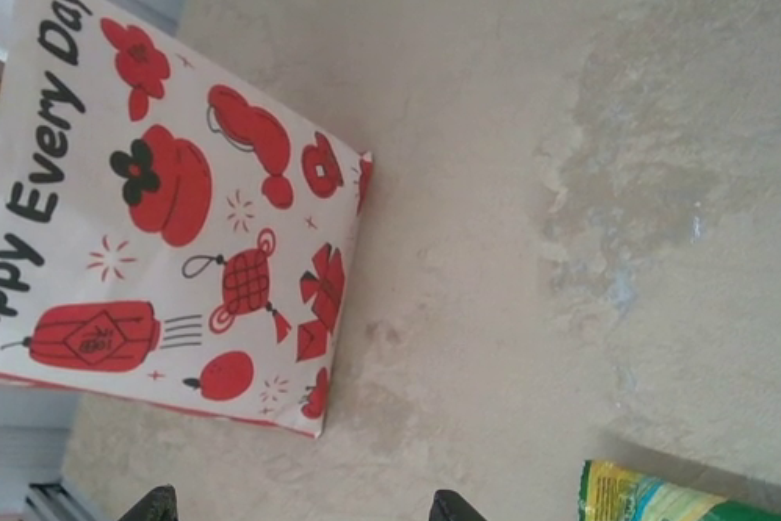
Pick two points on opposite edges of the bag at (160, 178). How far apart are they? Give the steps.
True size ≈ 18.3 cm
Opposite edges: (90, 390), (201, 56)
Size in pixels = √((201 − 90)² + (390 − 56)²) = 352 px
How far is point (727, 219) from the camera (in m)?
0.279
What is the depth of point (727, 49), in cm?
29.2
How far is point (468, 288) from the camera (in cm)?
36.9
